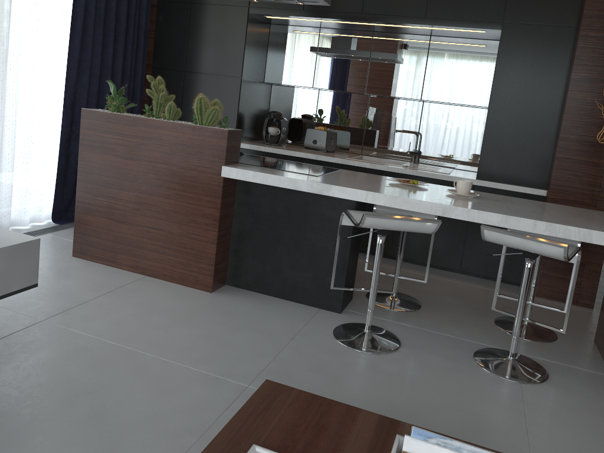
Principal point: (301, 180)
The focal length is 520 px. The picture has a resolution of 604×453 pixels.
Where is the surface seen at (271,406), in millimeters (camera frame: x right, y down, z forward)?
(-82, 610, 1406)

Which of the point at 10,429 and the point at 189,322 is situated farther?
the point at 189,322

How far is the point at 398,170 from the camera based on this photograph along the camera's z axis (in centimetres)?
412

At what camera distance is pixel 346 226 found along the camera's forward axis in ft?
9.61

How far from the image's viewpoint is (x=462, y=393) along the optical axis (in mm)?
2270

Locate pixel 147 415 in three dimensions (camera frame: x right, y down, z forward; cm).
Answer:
(-55, 84, 185)

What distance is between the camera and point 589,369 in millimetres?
2669

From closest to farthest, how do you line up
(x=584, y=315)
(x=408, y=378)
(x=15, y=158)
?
(x=408, y=378) < (x=584, y=315) < (x=15, y=158)

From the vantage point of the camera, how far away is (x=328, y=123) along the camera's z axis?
5003mm

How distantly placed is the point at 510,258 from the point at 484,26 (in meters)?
1.73

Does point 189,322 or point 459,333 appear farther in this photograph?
point 459,333

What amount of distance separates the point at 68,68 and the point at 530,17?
3440 millimetres

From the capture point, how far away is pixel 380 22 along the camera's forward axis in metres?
4.09

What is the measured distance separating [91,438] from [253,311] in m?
1.25

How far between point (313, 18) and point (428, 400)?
10.3 ft

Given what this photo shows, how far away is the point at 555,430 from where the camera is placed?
2.08 metres

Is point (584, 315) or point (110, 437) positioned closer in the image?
point (110, 437)

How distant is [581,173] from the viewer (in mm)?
3583

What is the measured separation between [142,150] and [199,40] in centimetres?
184

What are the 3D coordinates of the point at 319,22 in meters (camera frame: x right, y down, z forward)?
(0.15, -1.35, 4.45)

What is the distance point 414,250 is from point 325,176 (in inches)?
58.7

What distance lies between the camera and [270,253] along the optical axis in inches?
122

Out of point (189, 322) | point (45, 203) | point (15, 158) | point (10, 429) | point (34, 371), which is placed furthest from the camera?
point (45, 203)
